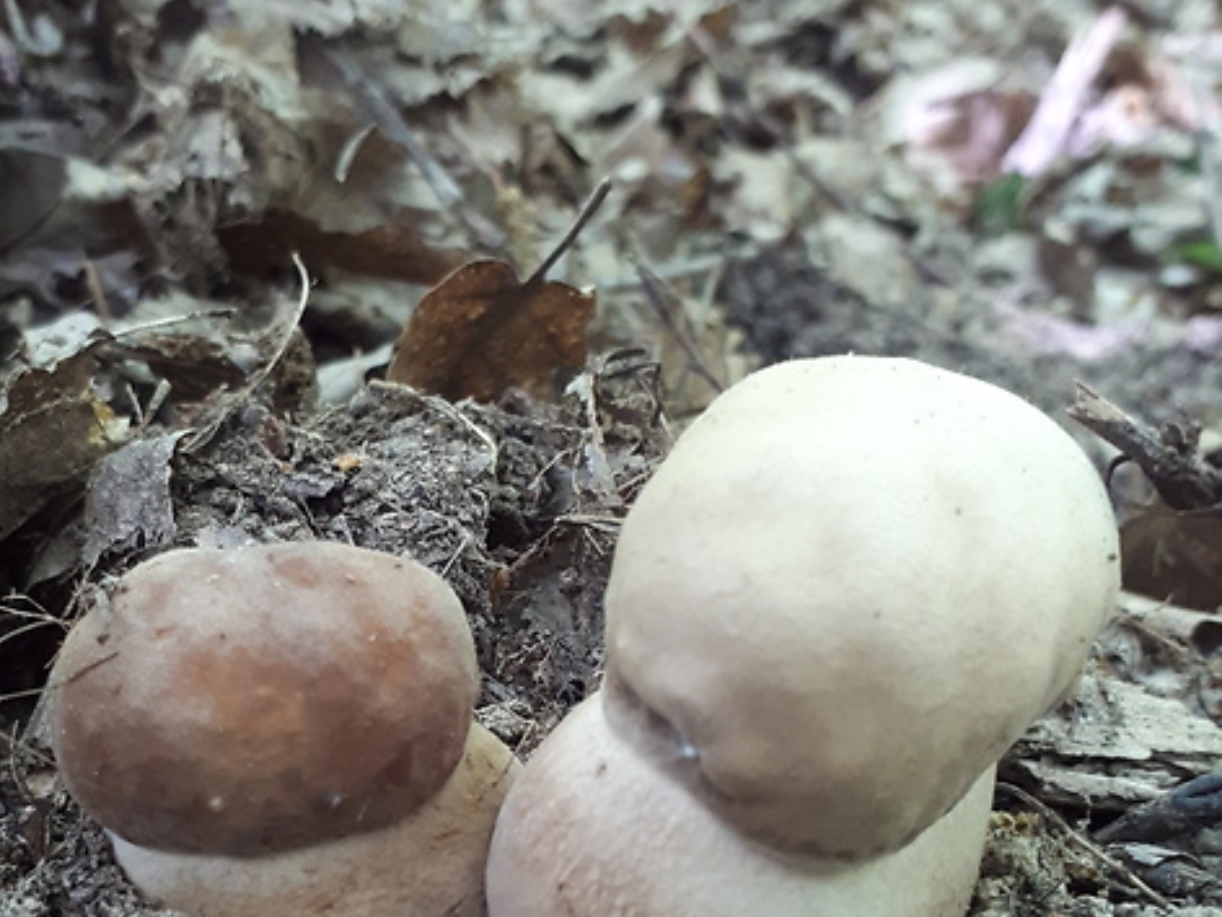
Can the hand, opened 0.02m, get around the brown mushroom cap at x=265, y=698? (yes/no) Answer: no
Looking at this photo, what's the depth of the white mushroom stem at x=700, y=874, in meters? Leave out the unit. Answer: 0.207
